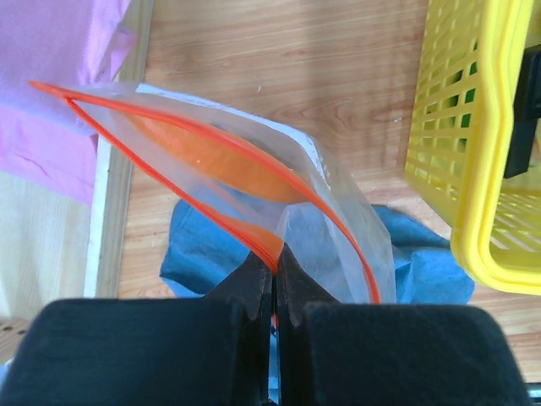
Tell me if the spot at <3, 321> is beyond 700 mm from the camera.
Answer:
No
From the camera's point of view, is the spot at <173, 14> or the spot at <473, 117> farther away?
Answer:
spot at <173, 14>
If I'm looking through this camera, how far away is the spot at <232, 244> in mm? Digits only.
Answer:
381
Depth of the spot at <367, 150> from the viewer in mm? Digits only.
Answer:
391
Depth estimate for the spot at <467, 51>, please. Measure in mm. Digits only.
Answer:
219
